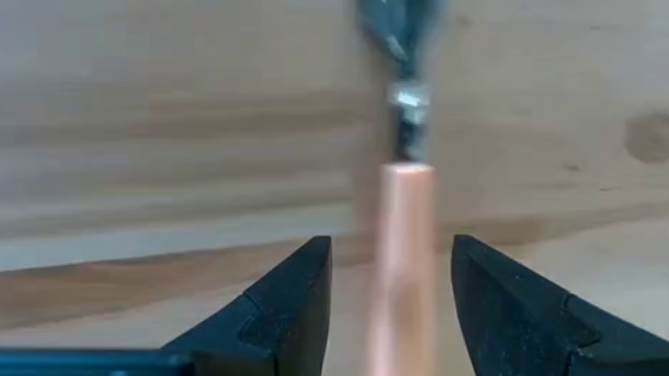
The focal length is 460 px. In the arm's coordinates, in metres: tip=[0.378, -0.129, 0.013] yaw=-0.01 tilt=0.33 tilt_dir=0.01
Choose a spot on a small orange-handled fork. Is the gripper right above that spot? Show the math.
Small orange-handled fork: pixel (397, 161)
Where the gripper would land: (362, 218)
Error right in the picture ≈ 0.010 m
Error up in the picture ≈ 0.016 m
Picture right, in the arm's axes = (cos(yaw), sin(yaw)) = (cos(-0.01), sin(-0.01)) = (1.000, -0.010)
Picture up, in the arm's axes = (-sin(yaw), cos(yaw)) = (0.010, 1.000)
Move = error right × picture right + error up × picture up = 0.010 × (1.000, -0.010) + 0.016 × (0.010, 1.000) = (0.010, 0.016) m
Target = tip + move = (0.378, -0.129) + (0.010, 0.016) = (0.388, -0.113) m
Length of the move = √(0.010² + 0.016²) = 0.019 m
Lined up (within 0.02 m)? 0.019 < 0.02, so yes
